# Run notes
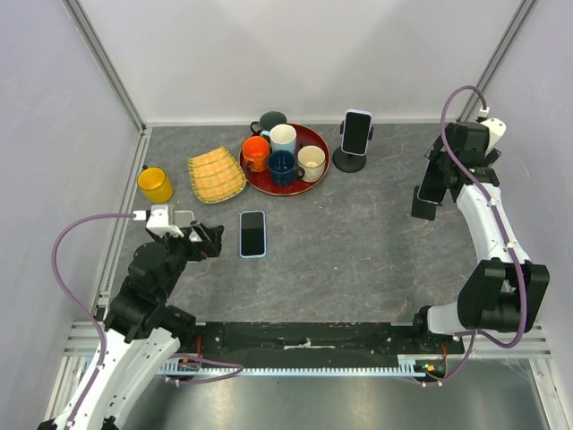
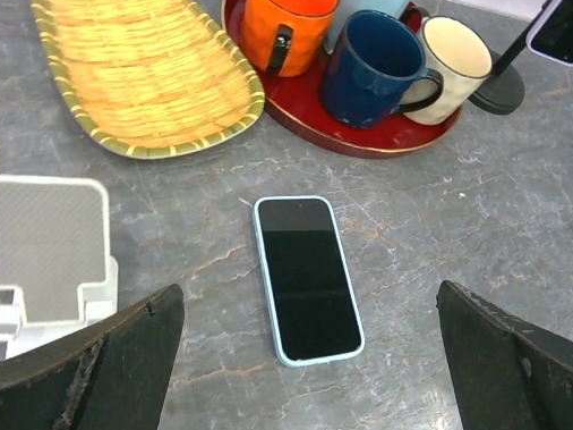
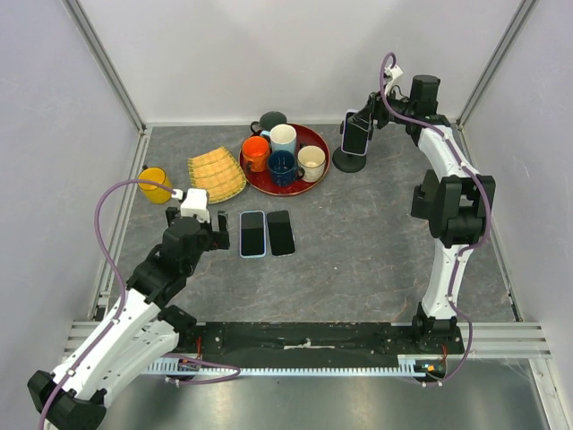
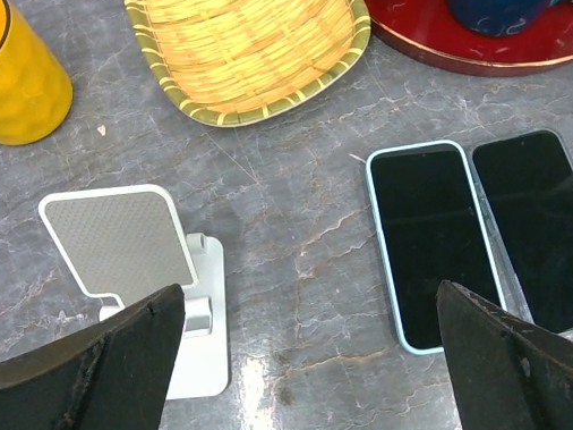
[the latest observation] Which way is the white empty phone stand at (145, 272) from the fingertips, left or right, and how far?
About 4 inches to the left, I think.
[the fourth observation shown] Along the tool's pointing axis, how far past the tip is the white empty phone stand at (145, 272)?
2 inches more.
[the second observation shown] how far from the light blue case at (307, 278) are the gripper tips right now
approx 9 inches
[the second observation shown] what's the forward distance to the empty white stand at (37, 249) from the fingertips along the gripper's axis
Something like 3 inches.
